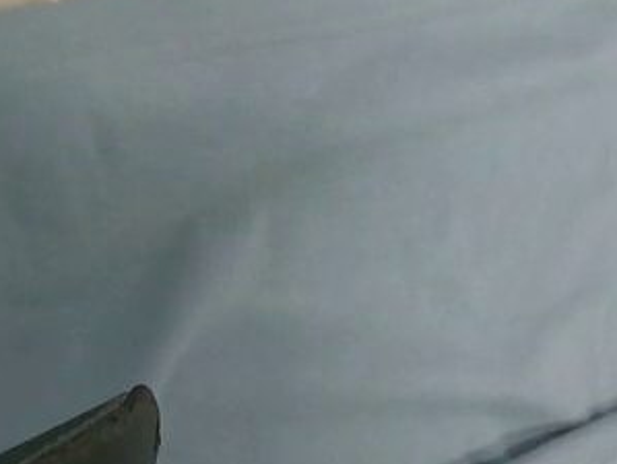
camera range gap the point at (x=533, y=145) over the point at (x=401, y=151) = 4.7 centimetres
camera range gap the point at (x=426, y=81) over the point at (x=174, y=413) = 6.2 centimetres
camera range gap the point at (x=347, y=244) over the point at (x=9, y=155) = 6.6 centimetres
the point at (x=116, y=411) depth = 13.7 centimetres
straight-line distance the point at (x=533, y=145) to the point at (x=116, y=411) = 25.9 centimetres
